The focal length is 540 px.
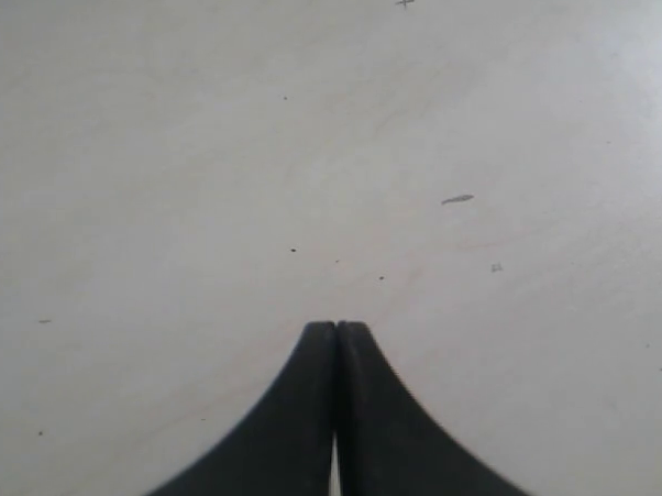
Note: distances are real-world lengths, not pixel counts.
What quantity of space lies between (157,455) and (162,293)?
0.185ft

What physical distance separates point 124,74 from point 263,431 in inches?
8.24

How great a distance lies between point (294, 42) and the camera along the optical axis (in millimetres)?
251

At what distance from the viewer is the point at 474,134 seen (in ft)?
0.793

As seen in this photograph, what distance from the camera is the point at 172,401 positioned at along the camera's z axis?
19.5 cm

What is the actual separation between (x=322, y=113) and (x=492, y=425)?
0.144 metres

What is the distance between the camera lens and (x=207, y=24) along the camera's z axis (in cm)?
25.1

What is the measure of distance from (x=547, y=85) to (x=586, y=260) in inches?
3.42

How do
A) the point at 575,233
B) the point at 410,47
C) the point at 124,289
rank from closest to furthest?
the point at 124,289 < the point at 575,233 < the point at 410,47

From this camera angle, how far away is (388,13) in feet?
0.857

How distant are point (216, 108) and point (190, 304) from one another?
8.8cm

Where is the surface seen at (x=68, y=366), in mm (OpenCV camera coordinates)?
(-93, 42, 197)

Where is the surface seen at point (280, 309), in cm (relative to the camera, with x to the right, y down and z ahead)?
(-1.9, 2.3, 20.9)

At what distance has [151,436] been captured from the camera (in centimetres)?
19.1

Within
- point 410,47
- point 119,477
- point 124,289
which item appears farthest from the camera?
point 410,47

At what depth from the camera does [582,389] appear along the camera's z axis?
0.207m

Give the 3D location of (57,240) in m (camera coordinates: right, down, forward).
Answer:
(-0.105, -0.003, 0.212)

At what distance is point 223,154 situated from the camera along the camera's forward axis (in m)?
0.230

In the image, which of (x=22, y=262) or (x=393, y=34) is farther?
(x=393, y=34)

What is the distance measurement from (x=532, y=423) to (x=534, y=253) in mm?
66

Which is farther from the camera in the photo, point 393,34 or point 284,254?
point 393,34

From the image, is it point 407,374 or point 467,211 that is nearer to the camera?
point 407,374

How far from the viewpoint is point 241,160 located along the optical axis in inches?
9.02
